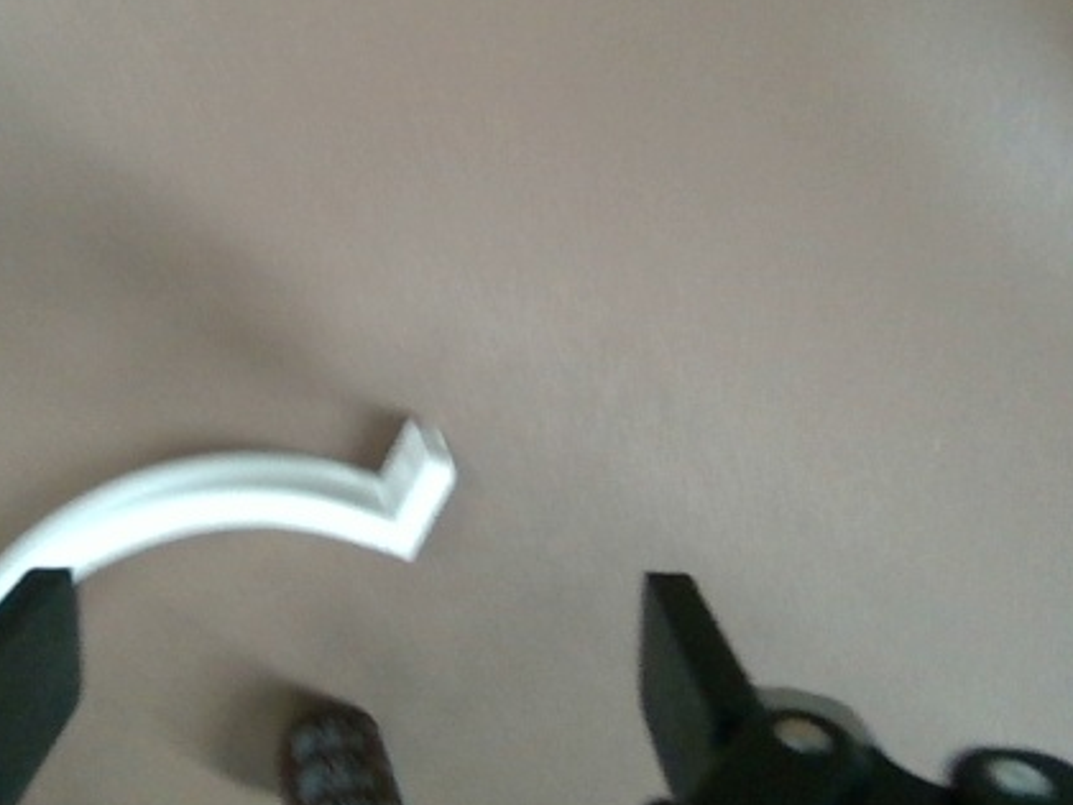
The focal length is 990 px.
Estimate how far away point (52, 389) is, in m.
0.23
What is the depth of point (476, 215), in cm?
25.5
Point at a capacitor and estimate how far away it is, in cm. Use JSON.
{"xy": [346, 783], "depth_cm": 22.9}
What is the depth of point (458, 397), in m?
0.26
